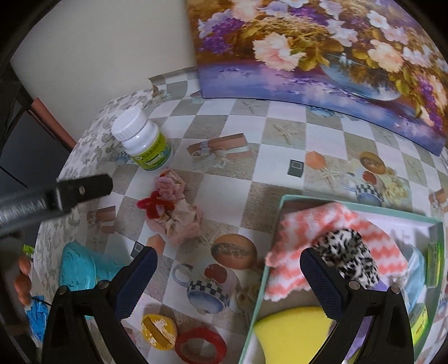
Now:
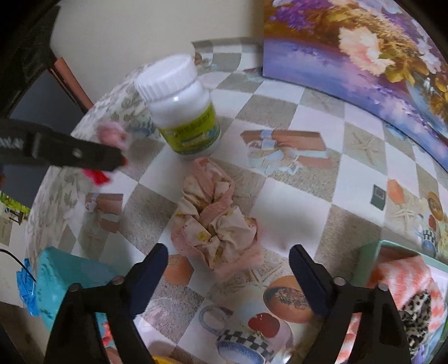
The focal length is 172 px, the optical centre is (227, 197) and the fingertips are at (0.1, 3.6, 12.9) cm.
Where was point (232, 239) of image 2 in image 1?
[179, 219]
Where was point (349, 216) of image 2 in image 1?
[268, 187]
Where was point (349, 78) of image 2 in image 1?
[268, 81]
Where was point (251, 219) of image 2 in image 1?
[192, 206]
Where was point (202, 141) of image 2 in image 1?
[160, 159]
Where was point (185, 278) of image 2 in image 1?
[160, 249]
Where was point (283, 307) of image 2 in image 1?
[226, 258]
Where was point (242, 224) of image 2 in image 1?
[185, 209]
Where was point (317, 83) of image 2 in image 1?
[245, 93]
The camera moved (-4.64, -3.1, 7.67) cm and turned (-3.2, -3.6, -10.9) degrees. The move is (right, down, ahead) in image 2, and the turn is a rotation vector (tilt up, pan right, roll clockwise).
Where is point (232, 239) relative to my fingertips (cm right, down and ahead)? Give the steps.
Match in image 1: (179, 219)
Lens distortion: small
Corrected for the turn = (179, 219) rotated by (3.2, 3.6, 10.9) degrees = (188, 201)
Parallax in x = 188 − 232 = -44 px
Pixels from centre = 188 − 227 = -39 px
Depth = (focal length × move right − pixels from centre × move ahead) / parallax = (172 × (-4.64) − (-39) × 7.67) / (-44) = (-798.08 − (-299.13)) / (-44) = -498.95 / (-44) = 11.3 cm
Right of the camera = (x − centre x) × depth / focal length = (232 − 227) × 11.3 / 172 = 0.3 cm
Down from the camera = (y − centre y) × depth / focal length = (239 − 197) × 11.3 / 172 = 2.8 cm
From the fingertips = (right, down, depth) − fingertips = (0.3, 2.8, 11.3) − (0.1, 3.6, 12.9) = (0.2, -0.8, -1.6) cm
Between the fingers? maybe
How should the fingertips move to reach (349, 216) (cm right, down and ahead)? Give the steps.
Match in image 1: (268, 187)
Lens distortion: too large to triangulate
Depth by eye ≈ 12.8 cm
Right of the camera ≈ 11.2 cm
Down from the camera ≈ 1.8 cm
From the fingertips = (right, down, depth) − fingertips = (11.2, 1.8, 12.8) − (0.1, 3.6, 12.9) = (11.1, -1.8, -0.1) cm
Between the fingers? no
